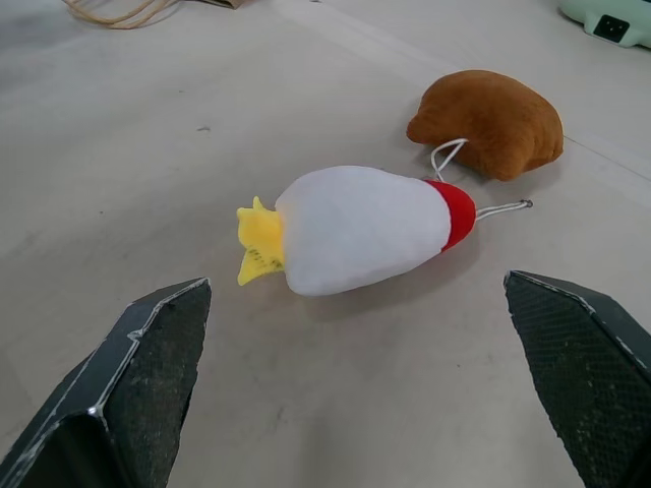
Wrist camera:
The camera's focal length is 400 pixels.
### What distance is there between the brown toy seen at (491,122) and the white toy seen at (359,229)?
[1] 4.8 inches
[2] 2.3 inches
[3] 10.0 inches
[1] 4.8 inches

### How far would I have to move to get from the point at (539,313) to the point at (221,137) in a straight line?
[1] 8.8 inches
[2] 2.2 inches
[3] 4.4 inches
[1] 8.8 inches

### Which one is deeper in the image, the white toy seen at (359,229) or the point at (539,313)?
[1] the point at (539,313)
[2] the white toy seen at (359,229)
[2] the white toy seen at (359,229)

